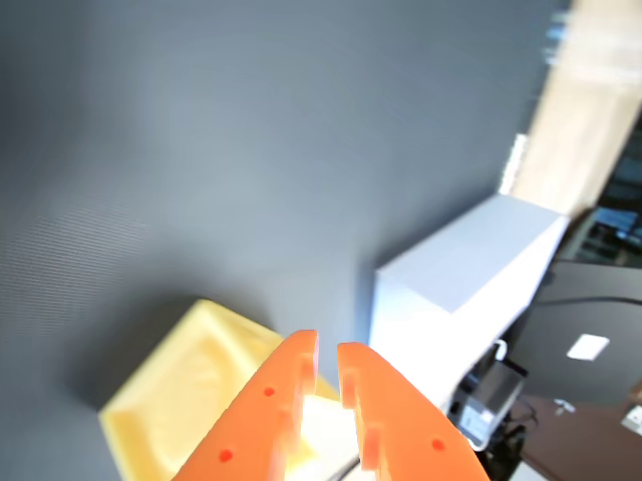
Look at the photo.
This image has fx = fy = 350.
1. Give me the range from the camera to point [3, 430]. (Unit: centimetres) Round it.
approx. 16 centimetres
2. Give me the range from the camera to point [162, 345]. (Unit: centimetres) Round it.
approx. 19 centimetres
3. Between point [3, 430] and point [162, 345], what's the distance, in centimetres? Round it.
approx. 8 centimetres
